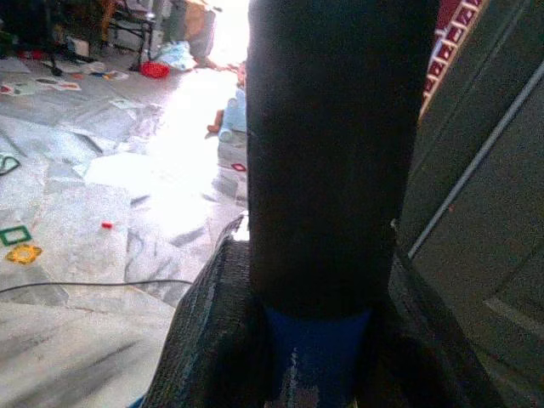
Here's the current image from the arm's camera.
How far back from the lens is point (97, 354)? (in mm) ~894 mm.
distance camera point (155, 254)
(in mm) ~1226 mm.
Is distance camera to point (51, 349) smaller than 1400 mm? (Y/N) Y.
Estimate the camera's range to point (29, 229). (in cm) ~114.1 cm.
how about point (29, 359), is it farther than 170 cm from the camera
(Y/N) N.
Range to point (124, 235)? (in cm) ~125.4 cm.
